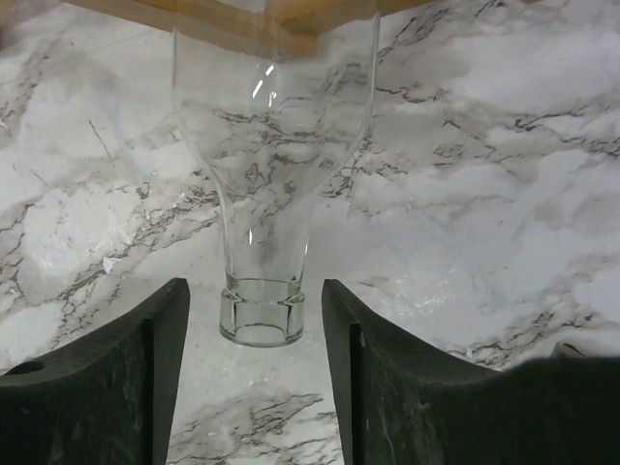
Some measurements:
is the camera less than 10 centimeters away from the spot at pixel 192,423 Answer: No
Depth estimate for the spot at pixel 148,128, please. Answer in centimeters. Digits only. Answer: 20.4
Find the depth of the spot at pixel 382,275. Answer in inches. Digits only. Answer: 8.4
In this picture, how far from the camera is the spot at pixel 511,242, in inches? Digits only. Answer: 8.4
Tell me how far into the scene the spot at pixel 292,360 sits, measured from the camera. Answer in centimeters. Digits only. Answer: 21.8
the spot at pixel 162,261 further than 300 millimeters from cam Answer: No
